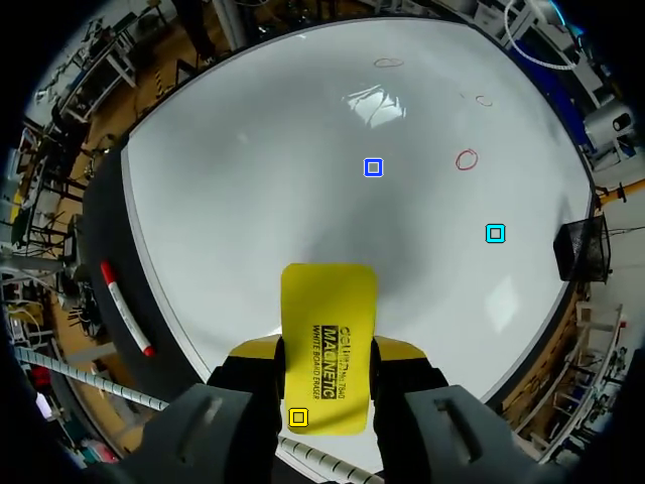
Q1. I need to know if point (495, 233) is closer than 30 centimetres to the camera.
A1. Yes.

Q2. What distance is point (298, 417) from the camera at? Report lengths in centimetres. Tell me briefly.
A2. The depth is 9 centimetres.

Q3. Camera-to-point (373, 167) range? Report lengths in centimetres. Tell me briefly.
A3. Close to 18 centimetres.

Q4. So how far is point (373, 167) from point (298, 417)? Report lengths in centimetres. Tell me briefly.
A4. 20 centimetres or so.

